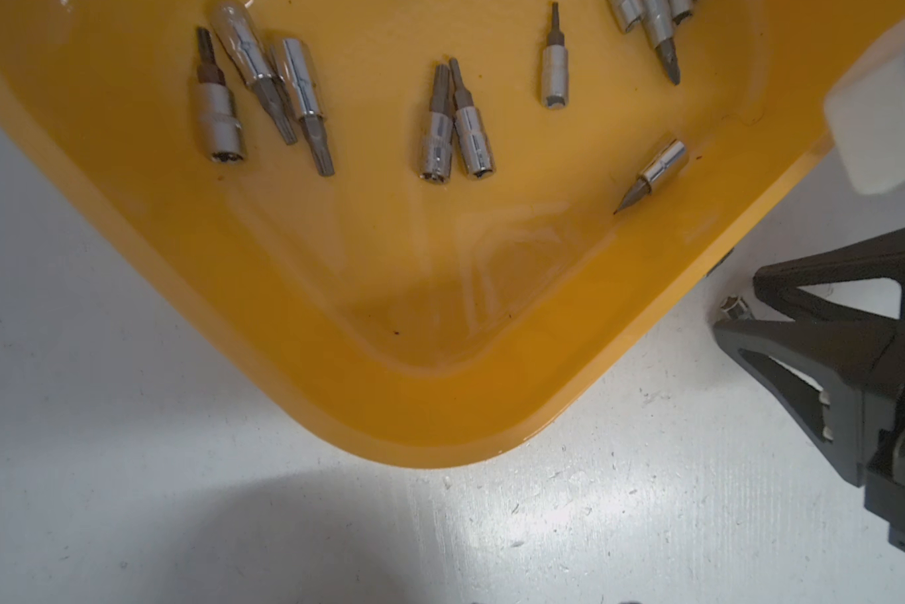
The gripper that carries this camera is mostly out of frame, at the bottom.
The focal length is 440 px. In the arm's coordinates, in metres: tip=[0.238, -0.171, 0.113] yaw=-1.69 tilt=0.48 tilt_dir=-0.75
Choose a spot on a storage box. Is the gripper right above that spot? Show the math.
Storage box: at (407, 386)
Spot straight below the gripper: (446, 460)
Error right in the image: about -0.017 m
Error up in the image: about 0.033 m
Image right, in the arm's axes = (cos(yaw), sin(yaw)) = (cos(-1.69), sin(-1.69)) = (-0.119, -0.993)
Image up, in the arm's axes = (-sin(yaw), cos(yaw)) = (0.993, -0.119)
Move = error right * image right + error up * image up = -0.017 * (-0.119, -0.993) + 0.033 * (0.993, -0.119) = (0.035, 0.013) m
Goal = tip + move = (0.238, -0.171) + (0.035, 0.013) = (0.273, -0.158) m
Distance to move = sqrt(0.035^2 + 0.013^2) = 0.037 m
Lined up (within 0.02 m)? 0.037 >= 0.02, so no
